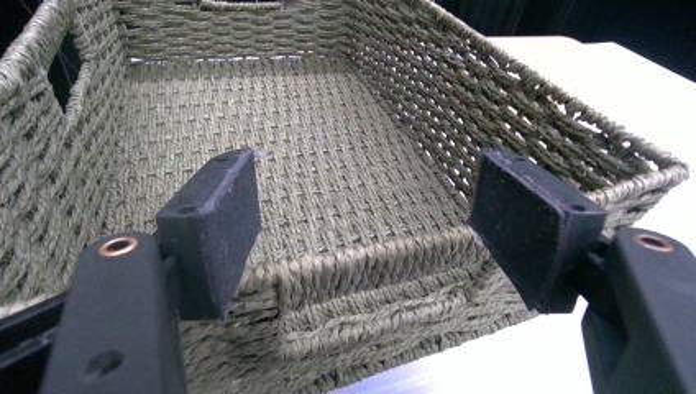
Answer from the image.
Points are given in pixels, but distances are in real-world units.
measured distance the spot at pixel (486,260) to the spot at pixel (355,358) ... 8.8 cm
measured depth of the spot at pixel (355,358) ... 17.6 cm
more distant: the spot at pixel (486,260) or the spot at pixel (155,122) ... the spot at pixel (155,122)
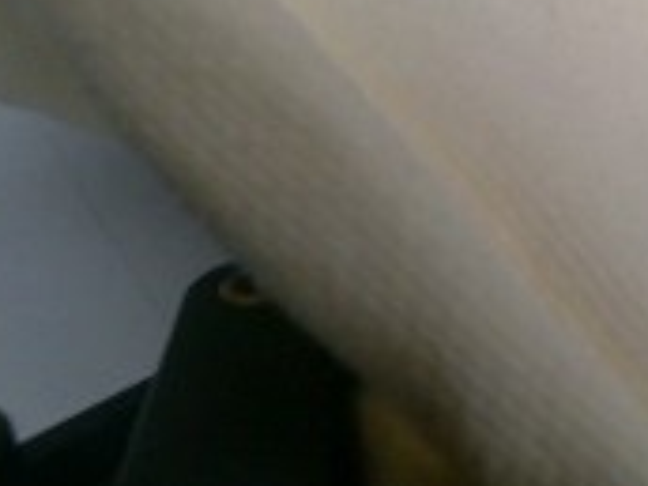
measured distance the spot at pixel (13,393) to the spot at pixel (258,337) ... 7.2 cm
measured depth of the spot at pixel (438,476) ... 6.8 cm
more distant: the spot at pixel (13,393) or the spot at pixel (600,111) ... the spot at pixel (13,393)
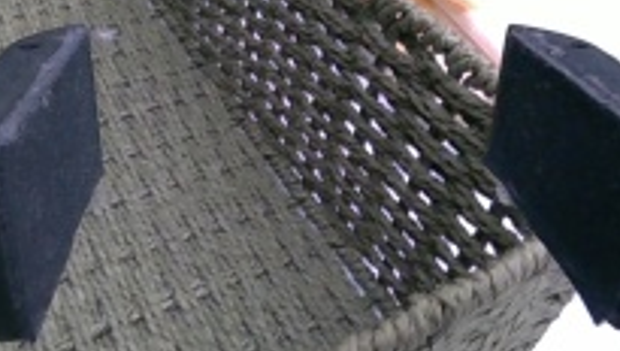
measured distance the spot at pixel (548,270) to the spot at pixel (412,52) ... 7.7 cm
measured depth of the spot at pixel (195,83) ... 31.9 cm
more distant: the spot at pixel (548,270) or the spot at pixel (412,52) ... the spot at pixel (412,52)
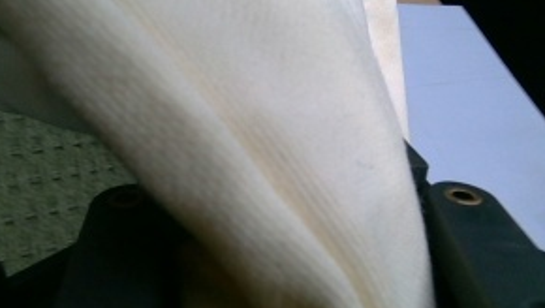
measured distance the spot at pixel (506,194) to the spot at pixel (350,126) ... 49.9 cm
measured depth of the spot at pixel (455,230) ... 7.2 cm
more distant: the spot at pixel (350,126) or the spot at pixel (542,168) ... the spot at pixel (542,168)
